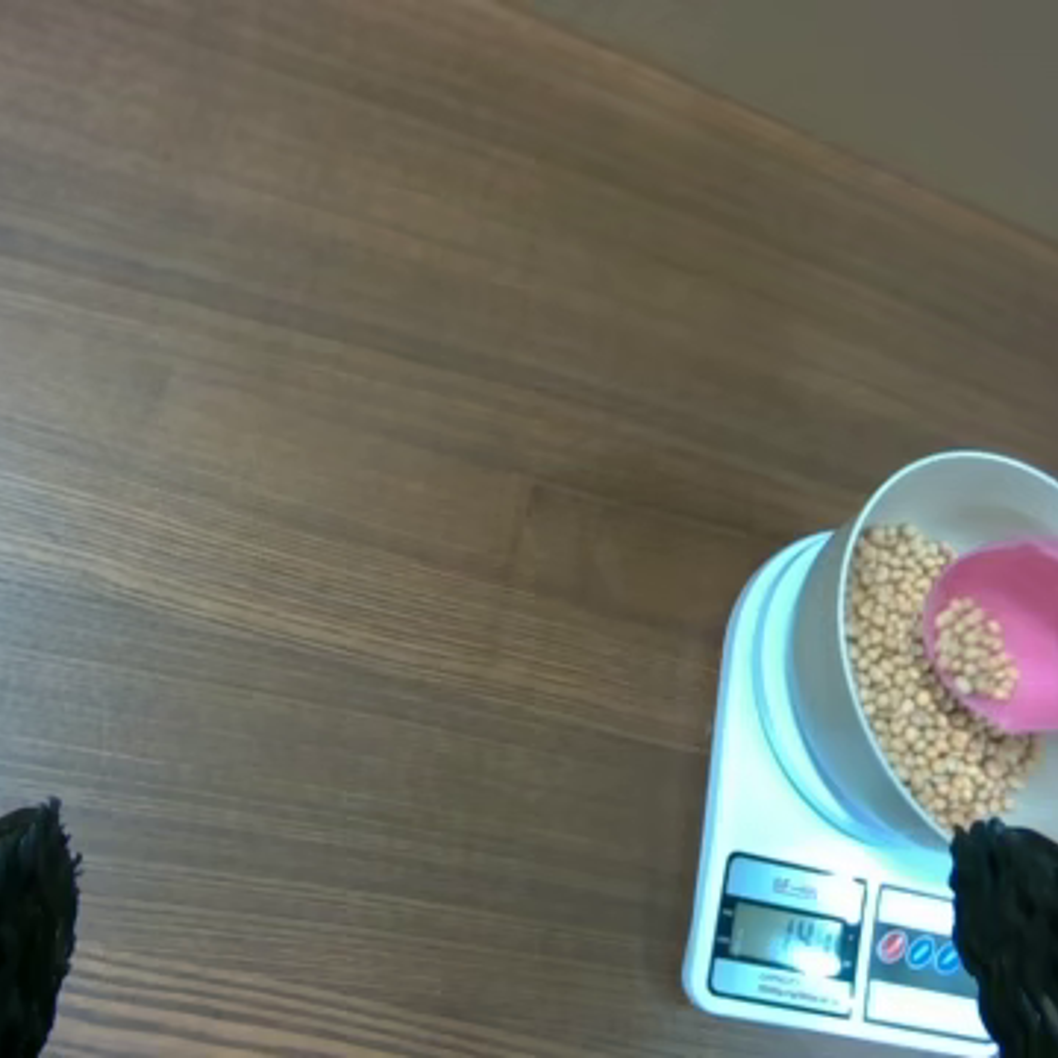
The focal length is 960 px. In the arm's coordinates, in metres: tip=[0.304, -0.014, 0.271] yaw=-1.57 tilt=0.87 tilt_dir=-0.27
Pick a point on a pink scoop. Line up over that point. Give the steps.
Pink scoop: pixel (1047, 589)
Where the gripper would land: (297, 889)
Error right in the image ≈ 0.263 m
Error up in the image ≈ 0.112 m
Image right, in the arm's axes = (cos(yaw), sin(yaw)) = (cos(-1.57), sin(-1.57)) = (0.001, -1.000)
Image up, in the arm's axes = (-sin(yaw), cos(yaw)) = (1.000, 0.001)
Move = error right × image right + error up × image up = 0.263 × (0.001, -1.000) + 0.112 × (1.000, 0.001) = (0.112, -0.263) m
New position = tip + move = (0.304, -0.014) + (0.112, -0.263) = (0.416, -0.277) m
Length of the move = √(0.112² + (-0.263)²) = 0.286 m
Lined up to begin with (within 0.02 m)? 0.286 ≥ 0.02, so no
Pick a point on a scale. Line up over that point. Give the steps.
Scale: pixel (818, 953)
Where the gripper would land: (297, 889)
Error right in the image ≈ 0.209 m
Error up in the image ≈ -0.022 m
Image right, in the arm's axes = (cos(yaw), sin(yaw)) = (cos(-1.57), sin(-1.57)) = (0.001, -1.000)
Image up, in the arm's axes = (-sin(yaw), cos(yaw)) = (1.000, 0.001)
Move = error right × image right + error up × image up = 0.209 × (0.001, -1.000) + (-0.022) × (1.000, 0.001) = (-0.022, -0.209) m
New position = tip + move = (0.304, -0.014) + (-0.022, -0.209) = (0.282, -0.223) m
Length of the move = √((-0.022)² + (-0.209)²) = 0.210 m
Lined up to begin with (within 0.02 m)? 0.210 ≥ 0.02, so no
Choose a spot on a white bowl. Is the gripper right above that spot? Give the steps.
White bowl: pixel (977, 498)
Where the gripper would land: (297, 889)
Error right in the image ≈ 0.264 m
Error up in the image ≈ 0.162 m
Image right, in the arm's axes = (cos(yaw), sin(yaw)) = (cos(-1.57), sin(-1.57)) = (0.001, -1.000)
Image up, in the arm's axes = (-sin(yaw), cos(yaw)) = (1.000, 0.001)
Move = error right × image right + error up × image up = 0.264 × (0.001, -1.000) + 0.162 × (1.000, 0.001) = (0.162, -0.264) m
New position = tip + move = (0.304, -0.014) + (0.162, -0.264) = (0.466, -0.278) m
Length of the move = √(0.162² + (-0.264)²) = 0.310 m
Lined up (within 0.02 m)? 0.310 ≥ 0.02, so no
